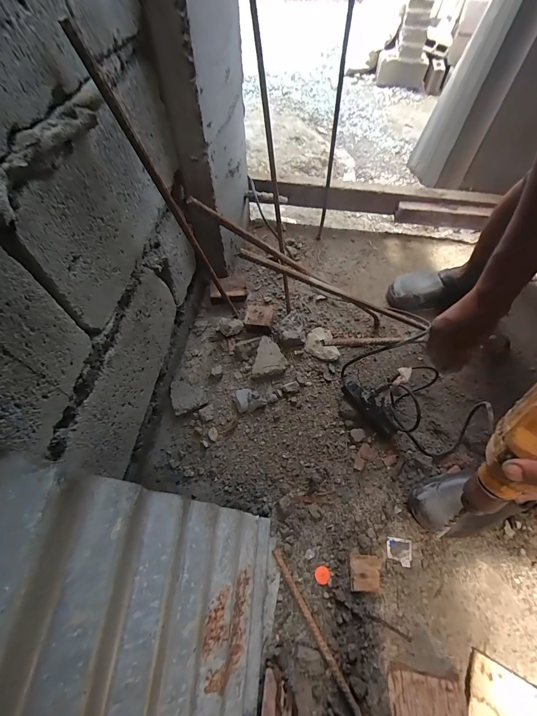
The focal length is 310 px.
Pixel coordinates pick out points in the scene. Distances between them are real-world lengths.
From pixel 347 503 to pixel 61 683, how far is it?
21.43 inches

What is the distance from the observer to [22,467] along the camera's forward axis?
0.166m

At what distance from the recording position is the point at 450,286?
0.838 m

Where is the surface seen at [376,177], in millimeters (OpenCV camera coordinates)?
(779, -1297, 2258)

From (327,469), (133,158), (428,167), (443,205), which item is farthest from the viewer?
(428,167)

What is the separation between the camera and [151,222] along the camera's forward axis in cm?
55.2

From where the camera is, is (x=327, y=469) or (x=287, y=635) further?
(x=327, y=469)

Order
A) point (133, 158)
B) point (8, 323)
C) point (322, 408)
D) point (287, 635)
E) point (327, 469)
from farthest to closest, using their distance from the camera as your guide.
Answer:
1. point (322, 408)
2. point (327, 469)
3. point (287, 635)
4. point (133, 158)
5. point (8, 323)

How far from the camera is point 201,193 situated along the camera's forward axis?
26.59 inches

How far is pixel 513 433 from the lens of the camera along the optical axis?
321 mm

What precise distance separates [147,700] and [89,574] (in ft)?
0.426

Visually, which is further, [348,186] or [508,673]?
[348,186]

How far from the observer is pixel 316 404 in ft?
2.440

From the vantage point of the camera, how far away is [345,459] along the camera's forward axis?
2.216 feet

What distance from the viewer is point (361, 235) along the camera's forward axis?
3.462ft

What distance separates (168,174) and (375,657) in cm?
92.4

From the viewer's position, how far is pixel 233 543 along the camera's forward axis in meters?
0.414

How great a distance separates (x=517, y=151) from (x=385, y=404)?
91.7 centimetres

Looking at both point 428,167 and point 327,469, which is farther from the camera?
point 428,167

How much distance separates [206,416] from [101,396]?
0.290 meters

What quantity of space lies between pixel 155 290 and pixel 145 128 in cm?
25.4

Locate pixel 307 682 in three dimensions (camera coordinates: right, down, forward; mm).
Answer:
(63, 526, 509)

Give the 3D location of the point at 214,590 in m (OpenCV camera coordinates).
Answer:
(-0.063, 0.275, 0.371)
